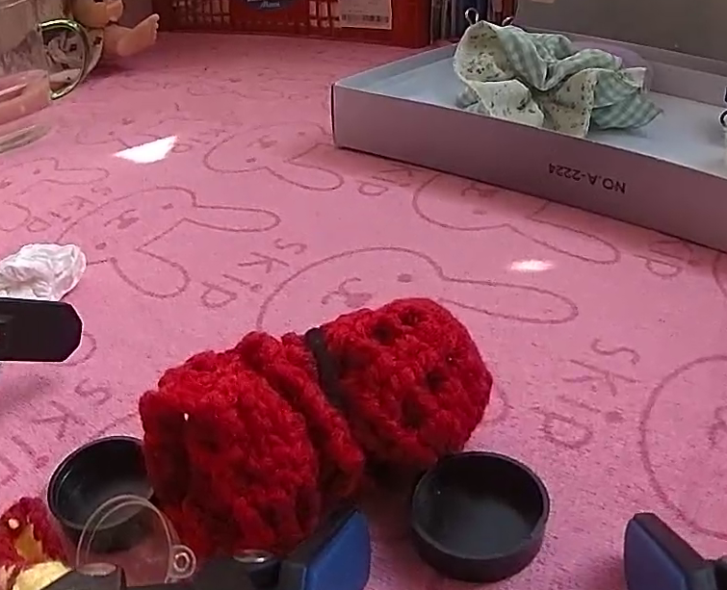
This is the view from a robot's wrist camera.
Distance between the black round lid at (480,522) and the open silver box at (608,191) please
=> approx 18.5 centimeters
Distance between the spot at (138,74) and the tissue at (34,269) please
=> approx 39.9 centimeters
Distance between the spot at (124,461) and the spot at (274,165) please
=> approx 22.3 centimeters
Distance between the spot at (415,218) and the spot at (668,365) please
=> approx 13.5 centimeters
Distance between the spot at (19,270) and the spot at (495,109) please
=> approx 25.1 centimeters
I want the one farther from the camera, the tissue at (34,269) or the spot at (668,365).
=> Probably the tissue at (34,269).
